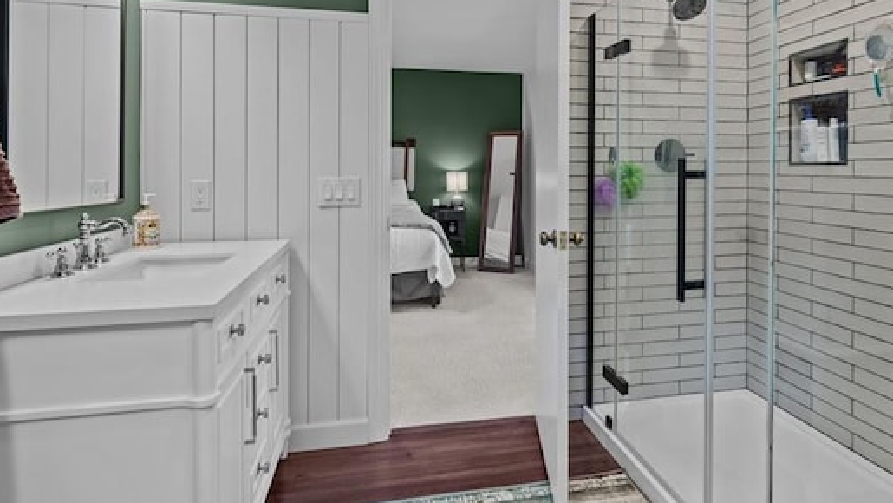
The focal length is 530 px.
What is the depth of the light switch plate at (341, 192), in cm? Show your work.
Edge pixels: (316, 190), (361, 190)
Real size ≈ 20.5 cm
Size in pixels = 361 - 316 = 45 px
Distance from the camera = focal length · real size / size in pixels = 530 · 20.5 / 45 = 241.4 cm
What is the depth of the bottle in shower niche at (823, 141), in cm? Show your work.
Edge pixels: (821, 124), (822, 163)
Real size ≈ 14.4 cm
Size in pixels = √((822 - 821)² + (163 - 124)²) = 39 px
Distance from the camera = focal length · real size / size in pixels = 530 · 14.4 / 39 = 195.7 cm
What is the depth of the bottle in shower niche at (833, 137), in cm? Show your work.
Edge pixels: (833, 117), (834, 163)
Real size ≈ 17.0 cm
Size in pixels = √((834 - 833)² + (163 - 117)²) = 46 px
Distance from the camera = focal length · real size / size in pixels = 530 · 17.0 / 46 = 195.9 cm
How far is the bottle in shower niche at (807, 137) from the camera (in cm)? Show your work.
Edge pixels: (808, 105), (808, 163)
Real size ≈ 21.5 cm
Size in pixels = 163 - 105 = 58 px
Distance from the camera = focal length · real size / size in pixels = 530 · 21.5 / 58 = 196.5 cm
